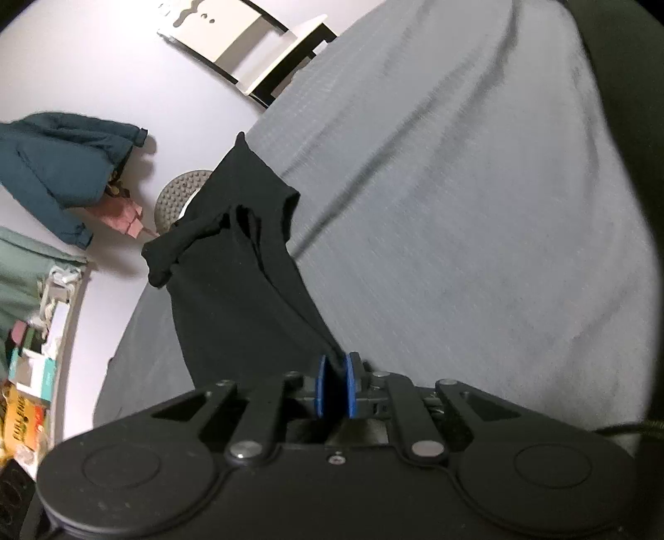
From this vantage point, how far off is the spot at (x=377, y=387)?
That's 97 mm.

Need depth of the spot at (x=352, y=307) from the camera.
The depth is 192 mm.

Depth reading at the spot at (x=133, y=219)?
I'd estimate 1086 mm.

